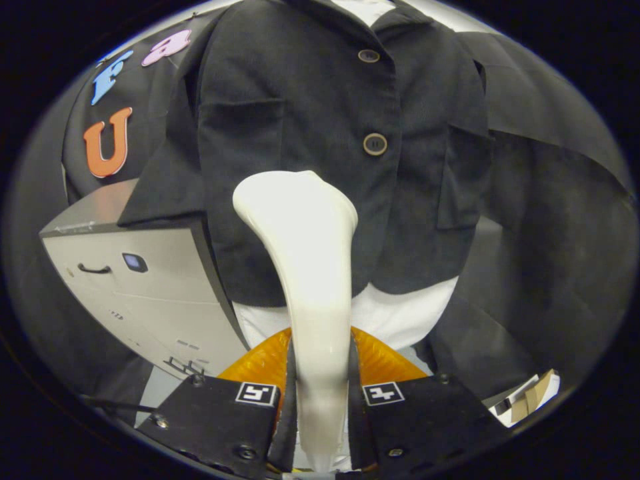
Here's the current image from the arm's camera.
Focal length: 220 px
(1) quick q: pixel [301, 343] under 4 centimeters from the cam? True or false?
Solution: False
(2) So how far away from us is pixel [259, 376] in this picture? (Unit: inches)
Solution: Its depth is about 3.1 inches.
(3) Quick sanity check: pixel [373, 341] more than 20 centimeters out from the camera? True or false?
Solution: False
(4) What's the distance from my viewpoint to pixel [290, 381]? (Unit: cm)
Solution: It's about 7.7 centimeters away.
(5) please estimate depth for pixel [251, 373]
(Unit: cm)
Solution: About 8.0 centimeters.
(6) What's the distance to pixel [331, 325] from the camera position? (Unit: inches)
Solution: The depth is 4.3 inches.
